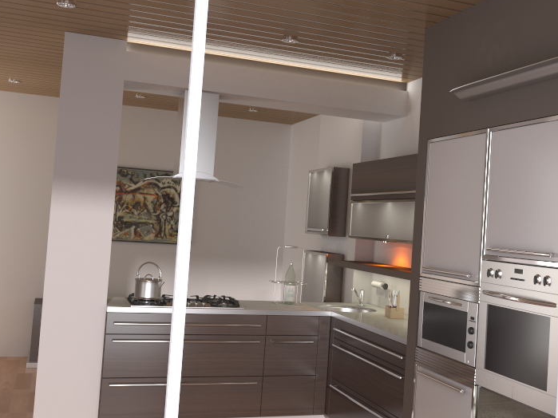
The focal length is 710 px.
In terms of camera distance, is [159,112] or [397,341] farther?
[159,112]

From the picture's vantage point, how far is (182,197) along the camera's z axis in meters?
1.54

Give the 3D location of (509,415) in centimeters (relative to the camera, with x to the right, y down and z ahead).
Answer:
(111, 99, 337)

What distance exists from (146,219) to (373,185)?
335 cm

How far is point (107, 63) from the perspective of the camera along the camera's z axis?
483 centimetres

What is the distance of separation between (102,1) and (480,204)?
2.36 meters

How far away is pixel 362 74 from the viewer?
535cm

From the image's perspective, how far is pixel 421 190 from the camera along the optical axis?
394 cm

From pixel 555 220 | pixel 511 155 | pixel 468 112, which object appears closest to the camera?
pixel 555 220

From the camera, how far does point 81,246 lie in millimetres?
4779

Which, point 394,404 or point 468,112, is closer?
point 468,112

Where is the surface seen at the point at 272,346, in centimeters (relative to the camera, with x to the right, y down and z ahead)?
(-4, 98, 509)

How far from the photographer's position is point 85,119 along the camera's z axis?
15.7ft

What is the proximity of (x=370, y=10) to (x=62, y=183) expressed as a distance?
7.64 feet

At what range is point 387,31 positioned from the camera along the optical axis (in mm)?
4141

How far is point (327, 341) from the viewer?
17.1 feet

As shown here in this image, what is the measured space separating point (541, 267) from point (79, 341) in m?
3.12

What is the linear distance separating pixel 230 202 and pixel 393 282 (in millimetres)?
3019

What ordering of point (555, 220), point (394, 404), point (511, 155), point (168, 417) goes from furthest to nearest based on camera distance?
point (394, 404) > point (511, 155) > point (555, 220) > point (168, 417)

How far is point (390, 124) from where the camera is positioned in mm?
5754

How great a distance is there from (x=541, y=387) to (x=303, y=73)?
3.11 metres

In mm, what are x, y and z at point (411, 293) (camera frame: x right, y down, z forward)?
(750, 481, 3979)

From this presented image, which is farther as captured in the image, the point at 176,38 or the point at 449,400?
the point at 176,38
